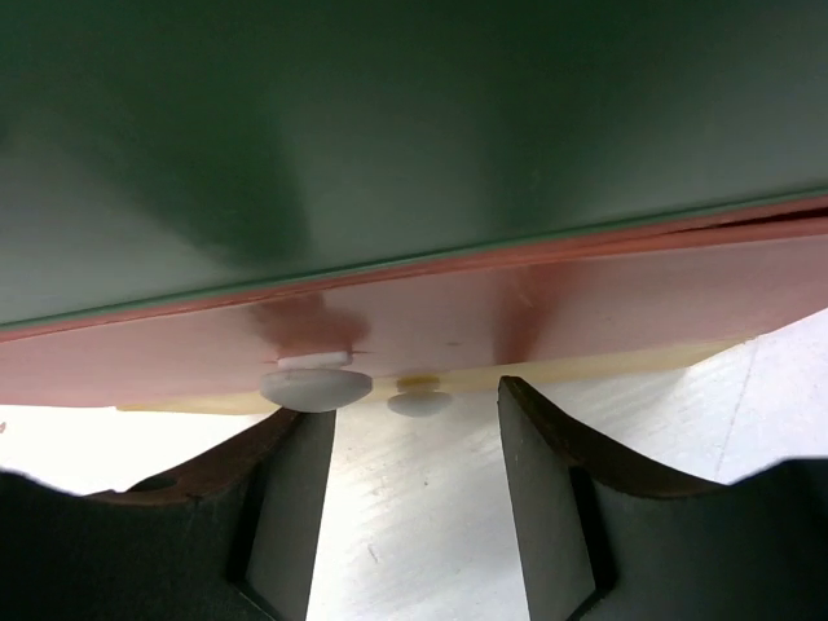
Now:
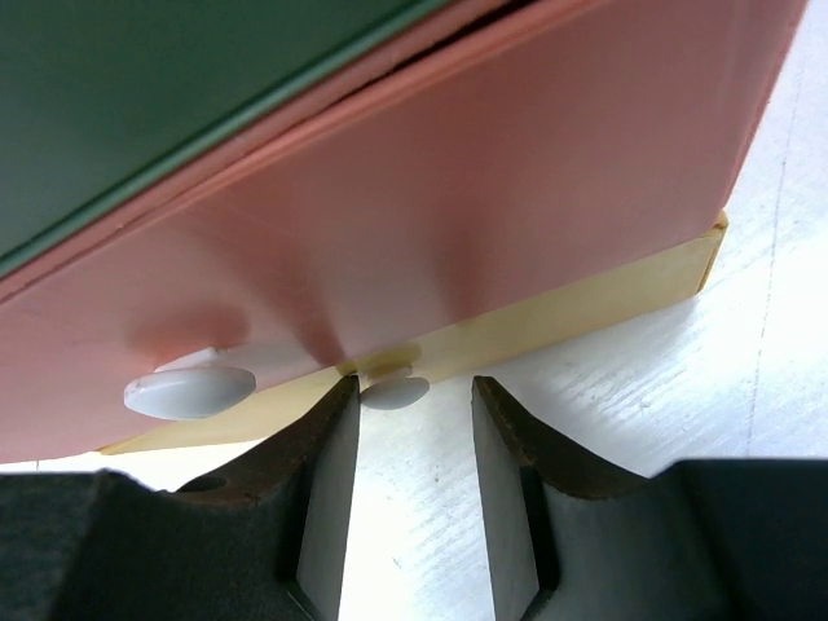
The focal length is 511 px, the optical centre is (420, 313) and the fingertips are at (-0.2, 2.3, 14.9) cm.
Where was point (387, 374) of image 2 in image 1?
[416, 386]
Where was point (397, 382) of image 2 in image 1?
[424, 393]
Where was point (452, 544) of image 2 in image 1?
[432, 545]
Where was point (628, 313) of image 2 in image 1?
[631, 368]
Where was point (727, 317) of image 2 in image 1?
[710, 388]
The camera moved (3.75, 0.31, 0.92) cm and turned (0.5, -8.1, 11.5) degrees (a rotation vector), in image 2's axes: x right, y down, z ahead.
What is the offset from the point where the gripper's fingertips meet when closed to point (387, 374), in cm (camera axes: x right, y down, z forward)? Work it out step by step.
Same point in image 1: (416, 386)
Lens distortion: small
With the camera's turn undone = (416, 386) rotated by (-0.5, 8.1, -11.5) degrees = (504, 383)
Parallax in x = 504 - 387 = 117 px
Pixels from centre = 504 - 420 = 84 px
Depth = (focal length * move right - pixels from centre * move ahead) / parallax = (511 * 3.75 - 84 * 0.92) / 117 = (1916.25 - 77.28) / 117 = 1838.97 / 117 = 15.7 cm
Right of the camera = (x - centre x) * depth / focal length = (387 - 420) * 15.7 / 511 = -1.0 cm
Down from the camera = (y - centre y) * depth / focal length = (374 - 313) * 15.7 / 511 = 1.9 cm
From the fingertips = (right, down, depth) - fingertips = (-1.0, 1.9, 15.7) - (-0.2, 2.3, 14.9) = (-0.8, -0.4, 0.8) cm
Between the fingers? maybe
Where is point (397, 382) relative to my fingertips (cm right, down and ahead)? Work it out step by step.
Same point in image 1: (424, 393)
Lens distortion: small
With the camera's turn undone = (424, 393) rotated by (-0.5, 8.1, -11.5) degrees = (513, 389)
Parallax in x = 513 - 397 = 116 px
Pixels from centre = 513 - 420 = 93 px
Depth = (focal length * move right - pixels from centre * move ahead) / parallax = (511 * 3.75 - 93 * 0.92) / 116 = (1916.25 - 85.56) / 116 = 1830.69 / 116 = 15.8 cm
Right of the camera = (x - centre x) * depth / focal length = (397 - 420) * 15.8 / 511 = -0.7 cm
Down from the camera = (y - centre y) * depth / focal length = (382 - 313) * 15.8 / 511 = 2.1 cm
From the fingertips = (right, down, depth) - fingertips = (-0.7, 2.1, 15.8) - (-0.2, 2.3, 14.9) = (-0.5, -0.2, 0.9) cm
Between the fingers? maybe
